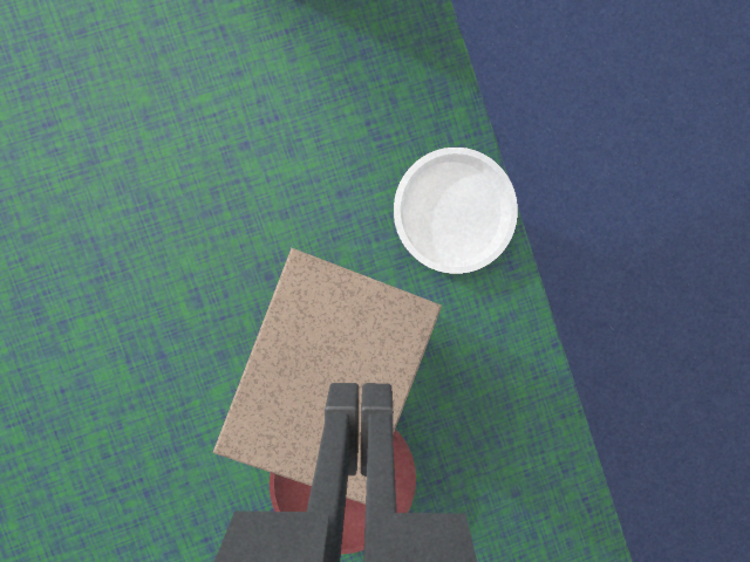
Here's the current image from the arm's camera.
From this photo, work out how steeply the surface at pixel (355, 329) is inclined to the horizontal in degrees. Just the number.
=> 0
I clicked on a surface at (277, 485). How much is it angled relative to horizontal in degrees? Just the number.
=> 61
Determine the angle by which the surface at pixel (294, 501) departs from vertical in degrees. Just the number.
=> 47
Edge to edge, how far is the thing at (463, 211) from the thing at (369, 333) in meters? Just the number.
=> 0.027
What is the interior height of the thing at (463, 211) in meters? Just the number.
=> 0.011
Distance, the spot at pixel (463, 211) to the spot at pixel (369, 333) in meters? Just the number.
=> 0.208
